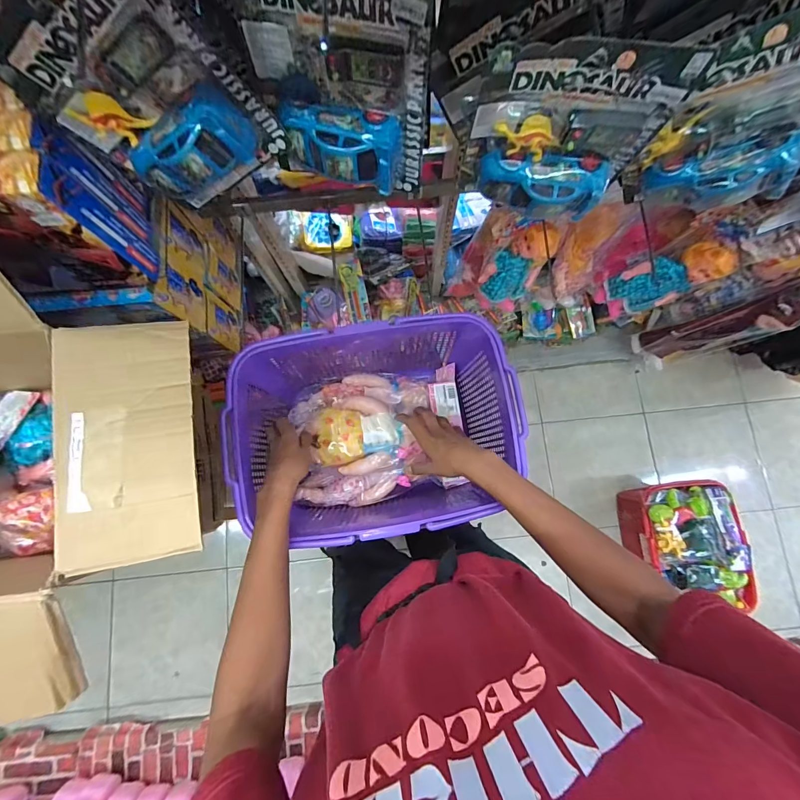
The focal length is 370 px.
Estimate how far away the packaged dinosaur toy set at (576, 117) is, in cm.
40.7
